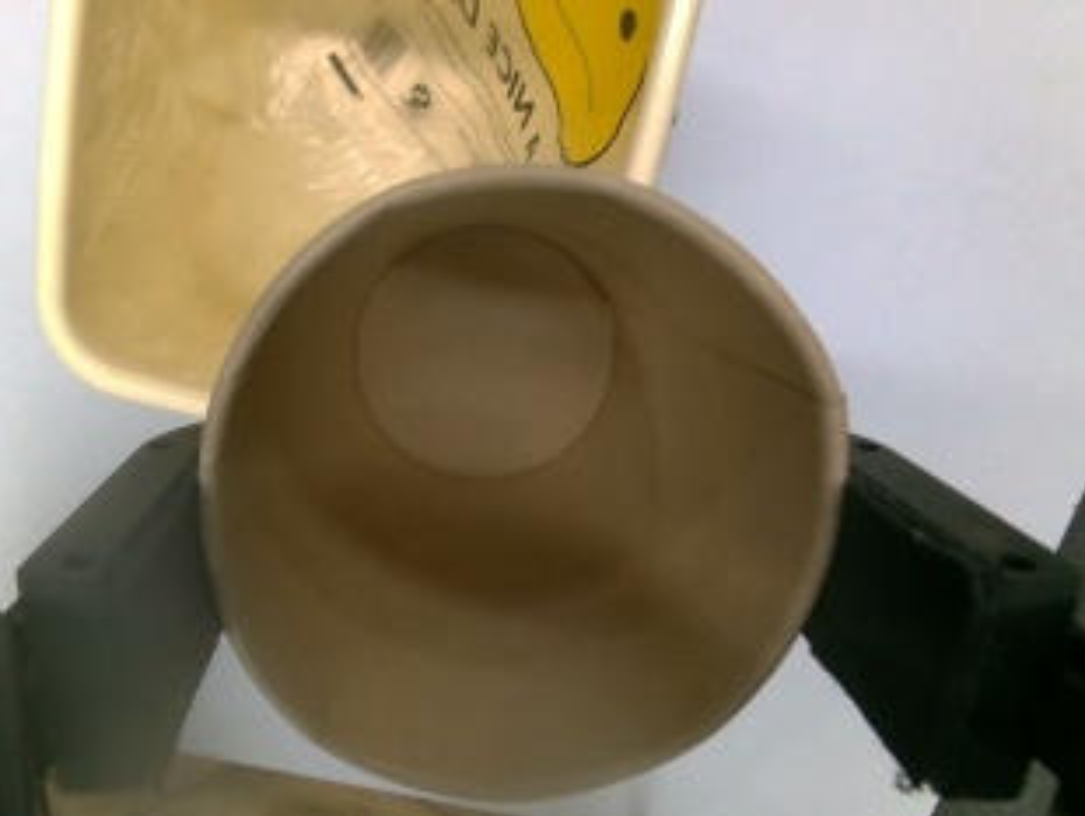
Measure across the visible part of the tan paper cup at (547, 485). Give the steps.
True size ≈ 6.3 cm
Edges: (204, 485), (841, 485)
Size in pixels = 841 − 204 = 637 px
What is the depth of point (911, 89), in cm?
31.9
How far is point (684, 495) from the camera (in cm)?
10.1
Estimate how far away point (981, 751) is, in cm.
6.7
